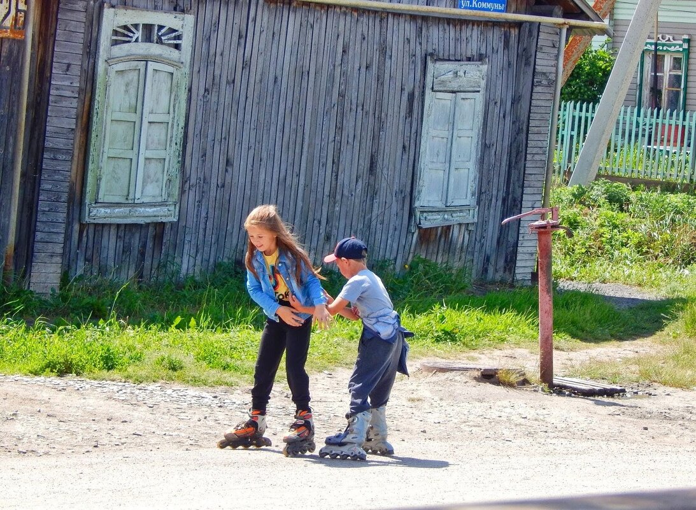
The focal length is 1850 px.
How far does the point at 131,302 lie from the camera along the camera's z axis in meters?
16.0

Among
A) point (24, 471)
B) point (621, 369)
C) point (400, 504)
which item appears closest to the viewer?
point (400, 504)

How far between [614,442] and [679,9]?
33983 millimetres

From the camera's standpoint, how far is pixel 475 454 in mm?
10219

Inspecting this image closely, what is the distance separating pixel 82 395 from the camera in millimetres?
11344

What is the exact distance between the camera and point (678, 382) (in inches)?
577

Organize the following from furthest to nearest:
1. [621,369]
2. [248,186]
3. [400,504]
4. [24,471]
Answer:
[248,186] > [621,369] > [24,471] > [400,504]

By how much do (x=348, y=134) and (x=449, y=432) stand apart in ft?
27.7

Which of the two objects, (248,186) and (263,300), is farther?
(248,186)

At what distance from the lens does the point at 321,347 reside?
591 inches

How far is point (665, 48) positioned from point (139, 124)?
1149 inches

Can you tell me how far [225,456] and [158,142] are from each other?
26.9ft

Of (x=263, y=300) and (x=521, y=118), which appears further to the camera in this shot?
(x=521, y=118)

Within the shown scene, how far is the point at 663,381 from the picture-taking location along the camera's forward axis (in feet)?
48.4

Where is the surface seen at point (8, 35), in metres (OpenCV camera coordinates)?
(-2.75, -1.77, 14.95)

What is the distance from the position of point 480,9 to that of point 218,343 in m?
7.55

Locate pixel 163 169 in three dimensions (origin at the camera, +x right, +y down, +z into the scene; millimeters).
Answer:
(-1724, -799, 17297)

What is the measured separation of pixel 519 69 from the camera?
21.5m

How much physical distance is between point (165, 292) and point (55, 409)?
6305mm

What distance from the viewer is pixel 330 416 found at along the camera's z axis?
11.7 metres

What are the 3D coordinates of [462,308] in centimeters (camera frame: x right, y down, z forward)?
(114, 53, 1841)

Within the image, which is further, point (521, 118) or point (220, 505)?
point (521, 118)

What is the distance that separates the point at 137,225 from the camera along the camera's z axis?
56.4 ft
